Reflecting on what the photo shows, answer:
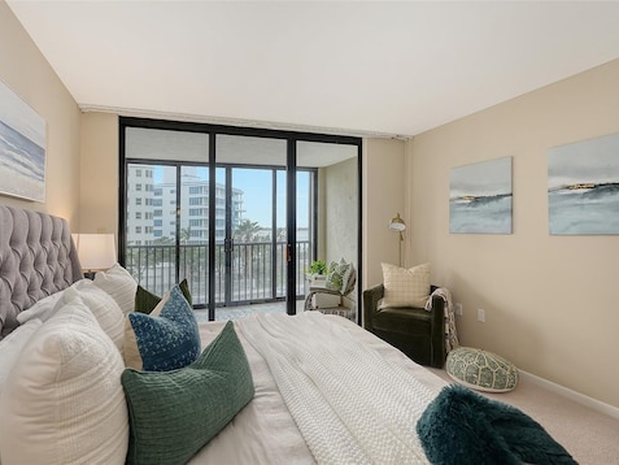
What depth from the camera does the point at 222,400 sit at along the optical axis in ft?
3.37

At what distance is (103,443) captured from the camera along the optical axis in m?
0.71

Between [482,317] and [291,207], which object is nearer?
[482,317]

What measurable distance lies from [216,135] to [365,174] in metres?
1.92

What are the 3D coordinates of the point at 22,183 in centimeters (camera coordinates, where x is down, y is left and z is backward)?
(-26, 152, -157)

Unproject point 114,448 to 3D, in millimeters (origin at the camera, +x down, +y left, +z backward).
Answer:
(526, 476, -739)

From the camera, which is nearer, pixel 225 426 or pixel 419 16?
pixel 225 426

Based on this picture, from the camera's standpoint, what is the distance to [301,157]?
4017 mm

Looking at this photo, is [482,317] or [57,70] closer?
[57,70]

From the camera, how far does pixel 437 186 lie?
3.87 meters

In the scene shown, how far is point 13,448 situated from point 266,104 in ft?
9.48

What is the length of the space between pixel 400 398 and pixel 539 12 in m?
2.12

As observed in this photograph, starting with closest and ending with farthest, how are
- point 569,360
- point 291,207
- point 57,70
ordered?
point 57,70
point 569,360
point 291,207

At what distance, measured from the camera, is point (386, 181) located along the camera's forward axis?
13.9 feet

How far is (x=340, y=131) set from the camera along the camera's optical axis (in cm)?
391

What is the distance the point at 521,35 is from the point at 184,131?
300 centimetres

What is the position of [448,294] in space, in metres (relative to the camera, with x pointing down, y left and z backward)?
(0.62, -1.39, -3.31)

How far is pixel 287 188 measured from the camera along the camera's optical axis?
153 inches

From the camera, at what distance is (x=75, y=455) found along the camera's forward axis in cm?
65

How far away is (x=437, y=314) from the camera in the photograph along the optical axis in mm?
3092

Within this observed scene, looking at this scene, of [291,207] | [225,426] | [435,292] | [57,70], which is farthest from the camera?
[291,207]

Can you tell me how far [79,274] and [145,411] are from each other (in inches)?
68.8

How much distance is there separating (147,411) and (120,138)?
315 centimetres
